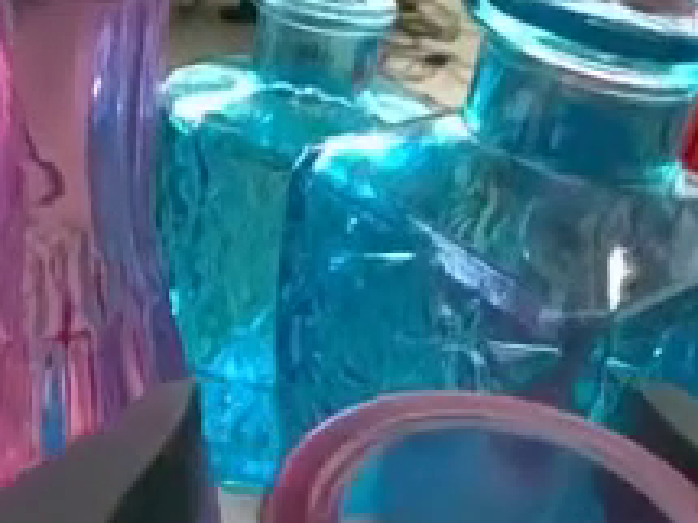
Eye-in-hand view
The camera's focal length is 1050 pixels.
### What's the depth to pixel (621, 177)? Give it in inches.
6.4

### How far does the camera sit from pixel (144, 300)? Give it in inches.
4.6

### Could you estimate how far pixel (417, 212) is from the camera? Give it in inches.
6.4

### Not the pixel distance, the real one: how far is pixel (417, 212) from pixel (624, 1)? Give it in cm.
4.5

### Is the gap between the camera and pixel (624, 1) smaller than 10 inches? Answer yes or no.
yes

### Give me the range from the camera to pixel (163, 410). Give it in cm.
9.8

